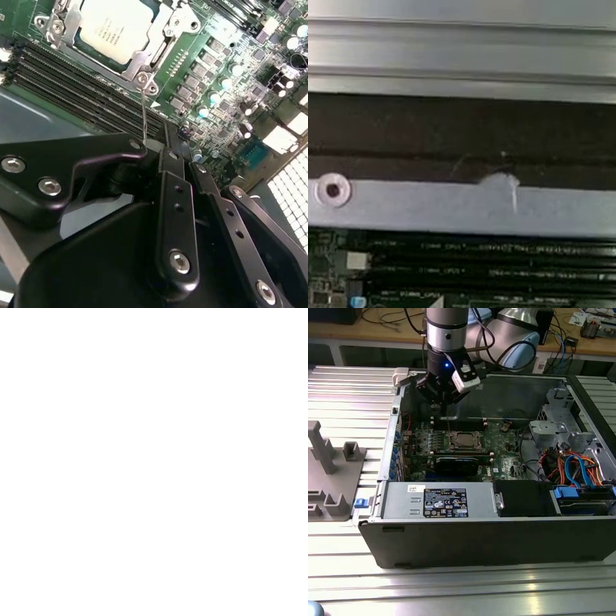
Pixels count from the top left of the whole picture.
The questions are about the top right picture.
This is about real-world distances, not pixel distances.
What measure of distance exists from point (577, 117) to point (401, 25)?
18.7 cm

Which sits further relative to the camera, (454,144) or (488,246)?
(488,246)

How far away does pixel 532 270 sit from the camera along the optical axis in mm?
225

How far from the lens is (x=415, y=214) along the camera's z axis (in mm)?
76

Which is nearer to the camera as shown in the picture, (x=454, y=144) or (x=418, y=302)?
(x=454, y=144)

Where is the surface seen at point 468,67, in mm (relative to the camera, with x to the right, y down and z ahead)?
(2, -40, 258)

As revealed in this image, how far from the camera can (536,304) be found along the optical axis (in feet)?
0.743

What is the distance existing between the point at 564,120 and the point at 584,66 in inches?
7.60

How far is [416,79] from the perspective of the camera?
257 millimetres

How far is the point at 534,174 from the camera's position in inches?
3.06

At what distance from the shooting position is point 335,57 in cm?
25.2

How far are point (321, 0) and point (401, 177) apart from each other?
0.193 meters

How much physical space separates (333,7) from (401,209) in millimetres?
192

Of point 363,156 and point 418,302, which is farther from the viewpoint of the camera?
point 418,302

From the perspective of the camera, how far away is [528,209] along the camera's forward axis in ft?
0.255

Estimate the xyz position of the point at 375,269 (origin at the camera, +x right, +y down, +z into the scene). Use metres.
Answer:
(-0.034, 0.046, 0.218)

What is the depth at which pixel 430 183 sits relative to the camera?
7.6 cm

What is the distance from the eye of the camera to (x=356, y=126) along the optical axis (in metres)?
0.075

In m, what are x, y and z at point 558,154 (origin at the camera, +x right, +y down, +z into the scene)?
(0.013, 0.000, 0.078)

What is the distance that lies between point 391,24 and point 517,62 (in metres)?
0.060
